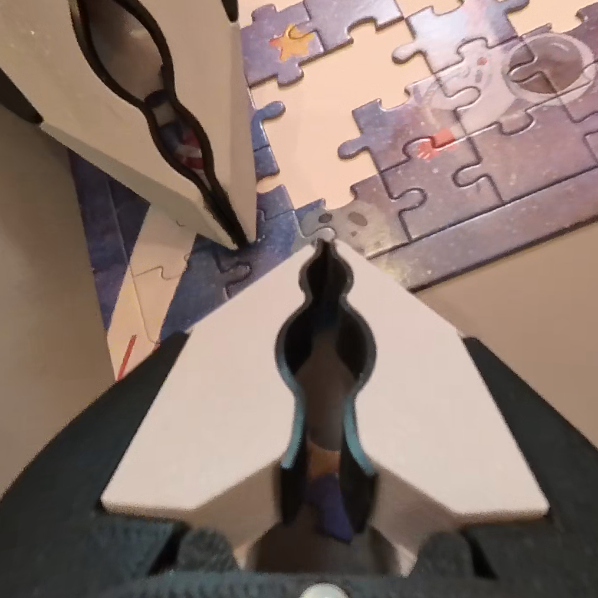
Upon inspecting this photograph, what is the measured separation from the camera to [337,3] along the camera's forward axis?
0.584 feet

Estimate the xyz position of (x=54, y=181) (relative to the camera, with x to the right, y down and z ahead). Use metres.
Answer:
(-0.095, -0.047, 0.193)

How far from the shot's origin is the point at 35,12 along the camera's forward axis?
0.387 ft

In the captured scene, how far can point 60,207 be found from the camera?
0.189 meters

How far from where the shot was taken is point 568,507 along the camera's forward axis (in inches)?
2.48

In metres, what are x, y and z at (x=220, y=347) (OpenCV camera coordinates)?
(-0.015, 0.009, 0.093)

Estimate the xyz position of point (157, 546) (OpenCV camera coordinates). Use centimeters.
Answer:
(-1.7, 3.1, 6.2)

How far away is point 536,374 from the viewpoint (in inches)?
5.24

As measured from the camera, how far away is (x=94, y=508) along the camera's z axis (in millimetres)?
67

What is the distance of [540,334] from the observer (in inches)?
5.33

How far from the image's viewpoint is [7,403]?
0.575ft

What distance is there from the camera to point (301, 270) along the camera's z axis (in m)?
0.116
